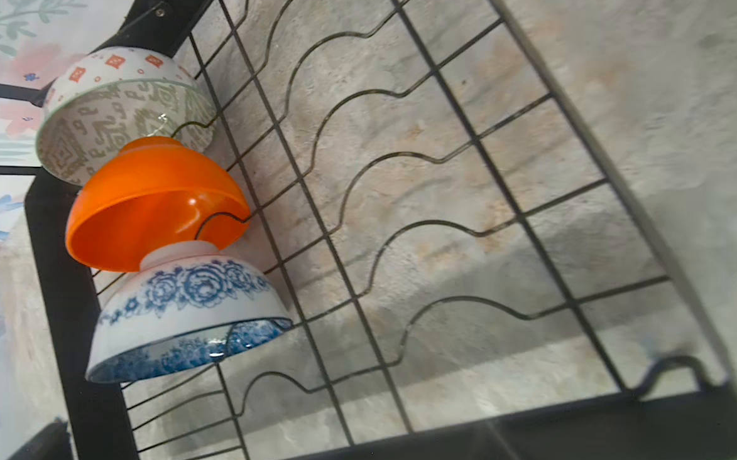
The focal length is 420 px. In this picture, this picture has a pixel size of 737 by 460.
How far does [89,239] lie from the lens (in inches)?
9.27

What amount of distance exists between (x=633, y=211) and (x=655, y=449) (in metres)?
0.09

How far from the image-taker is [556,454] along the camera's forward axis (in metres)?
0.16

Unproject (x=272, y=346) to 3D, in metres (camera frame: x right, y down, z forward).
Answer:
(-0.069, 0.077, 0.294)

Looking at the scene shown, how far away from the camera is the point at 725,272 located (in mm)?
186

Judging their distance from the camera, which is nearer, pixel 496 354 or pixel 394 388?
pixel 496 354

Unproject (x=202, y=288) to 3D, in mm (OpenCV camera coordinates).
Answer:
(-82, 27, 197)

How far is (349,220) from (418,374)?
87 millimetres

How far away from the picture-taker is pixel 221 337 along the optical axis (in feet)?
0.93

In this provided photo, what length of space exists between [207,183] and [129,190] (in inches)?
1.62

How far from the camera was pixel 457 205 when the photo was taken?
0.22 metres

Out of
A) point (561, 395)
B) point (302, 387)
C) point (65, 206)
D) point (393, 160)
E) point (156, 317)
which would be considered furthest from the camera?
point (65, 206)

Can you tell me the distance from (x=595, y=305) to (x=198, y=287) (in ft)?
0.57

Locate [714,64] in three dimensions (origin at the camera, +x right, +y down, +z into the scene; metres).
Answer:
(0.120, -0.057, 0.182)

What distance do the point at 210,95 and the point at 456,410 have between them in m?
0.24

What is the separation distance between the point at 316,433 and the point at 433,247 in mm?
144

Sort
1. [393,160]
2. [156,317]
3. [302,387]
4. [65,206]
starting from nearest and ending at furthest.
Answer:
[156,317]
[393,160]
[302,387]
[65,206]

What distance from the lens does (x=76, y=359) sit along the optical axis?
342 mm

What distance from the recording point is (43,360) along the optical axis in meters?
0.50

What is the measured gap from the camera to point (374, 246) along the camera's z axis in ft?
0.81

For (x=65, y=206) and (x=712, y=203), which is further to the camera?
(x=65, y=206)

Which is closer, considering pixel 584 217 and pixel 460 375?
pixel 584 217

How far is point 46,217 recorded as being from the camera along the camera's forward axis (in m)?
0.36
